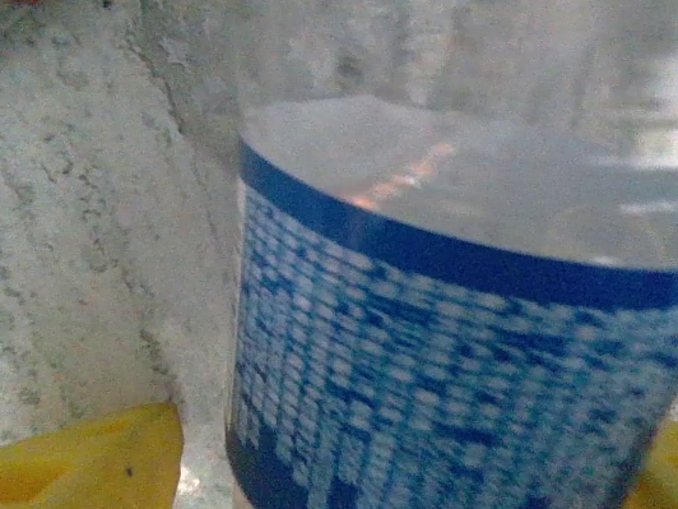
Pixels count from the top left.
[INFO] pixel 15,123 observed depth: 7.3 centimetres
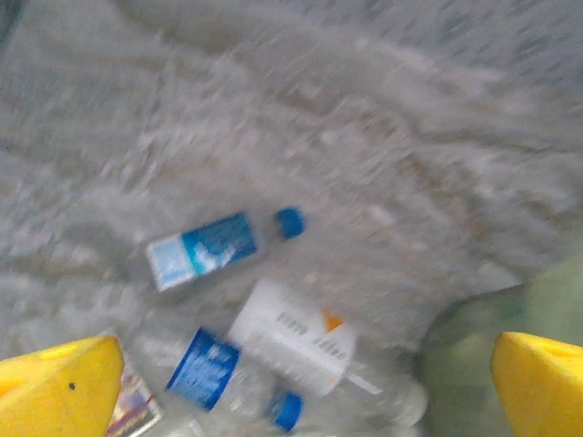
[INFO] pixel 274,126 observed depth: 43.5 centimetres
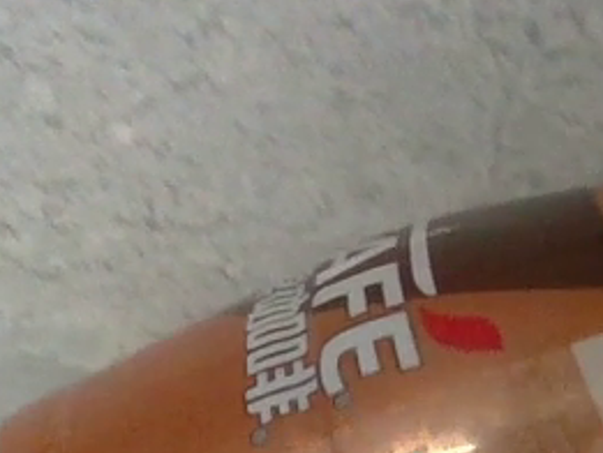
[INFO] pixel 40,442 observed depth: 9.5 centimetres
